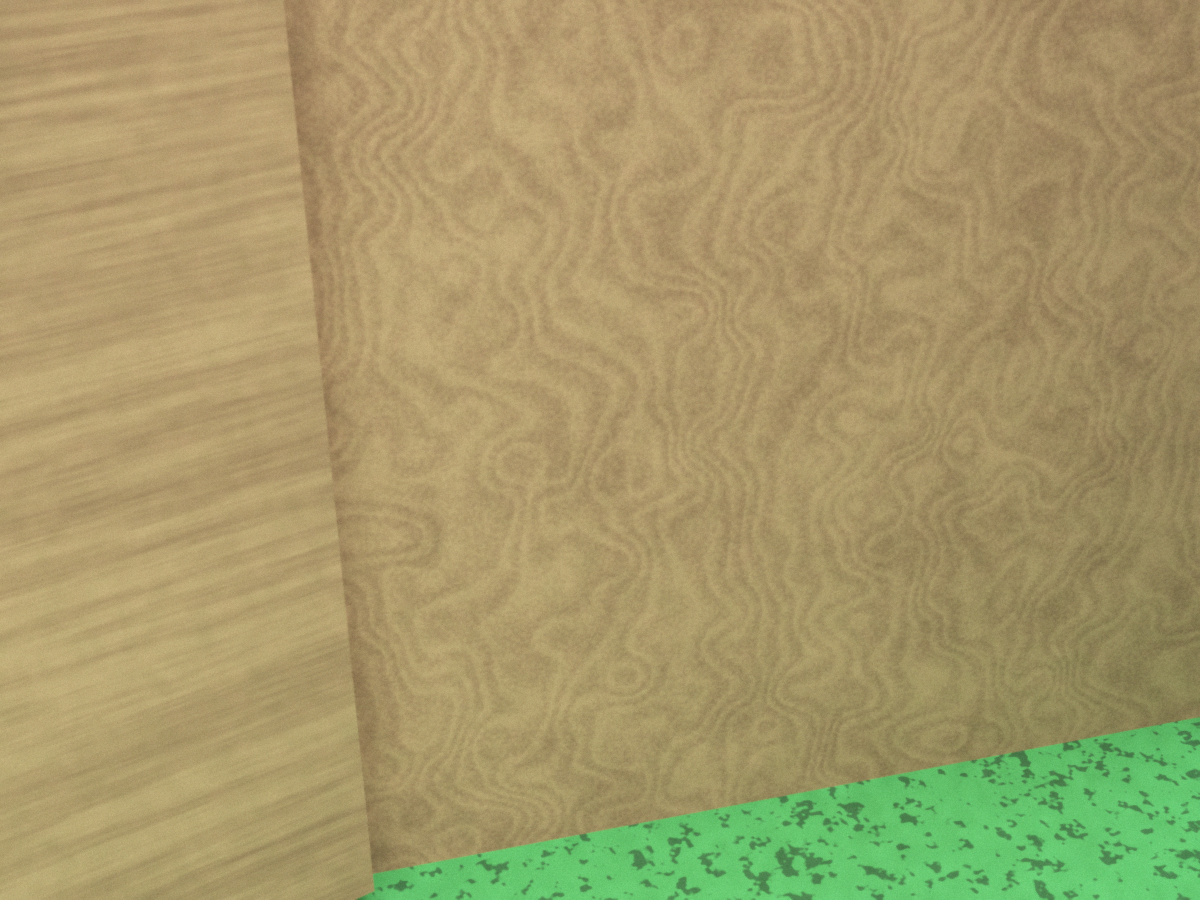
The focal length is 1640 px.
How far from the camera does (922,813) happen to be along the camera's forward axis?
0.443m

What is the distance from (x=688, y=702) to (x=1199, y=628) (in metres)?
0.152

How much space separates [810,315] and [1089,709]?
161 millimetres

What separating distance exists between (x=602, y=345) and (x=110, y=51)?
0.128m

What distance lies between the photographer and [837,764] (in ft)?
1.477

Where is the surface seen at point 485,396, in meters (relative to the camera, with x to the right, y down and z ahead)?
(-0.026, -0.012, 0.372)

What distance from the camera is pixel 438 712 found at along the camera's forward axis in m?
0.408

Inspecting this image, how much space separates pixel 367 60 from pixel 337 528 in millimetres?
108

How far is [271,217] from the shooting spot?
1.078ft

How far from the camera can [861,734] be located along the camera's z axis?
448mm

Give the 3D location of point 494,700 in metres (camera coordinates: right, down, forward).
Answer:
(-0.026, 0.063, 0.411)

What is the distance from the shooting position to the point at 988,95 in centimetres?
37.2

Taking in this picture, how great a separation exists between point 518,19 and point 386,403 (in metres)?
0.089

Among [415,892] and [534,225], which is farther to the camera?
[415,892]

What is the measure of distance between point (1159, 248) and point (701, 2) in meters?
0.137

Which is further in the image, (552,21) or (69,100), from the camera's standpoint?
(552,21)

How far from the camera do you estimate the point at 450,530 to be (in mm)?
386

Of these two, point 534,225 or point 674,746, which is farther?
point 674,746

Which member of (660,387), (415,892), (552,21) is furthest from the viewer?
(415,892)

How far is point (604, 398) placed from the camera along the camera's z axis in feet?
1.249

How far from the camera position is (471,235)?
0.354 metres

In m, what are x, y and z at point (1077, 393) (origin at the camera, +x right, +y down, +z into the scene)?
(0.121, -0.014, 0.416)

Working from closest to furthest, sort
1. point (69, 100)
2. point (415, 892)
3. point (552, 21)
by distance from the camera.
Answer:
point (69, 100) → point (552, 21) → point (415, 892)
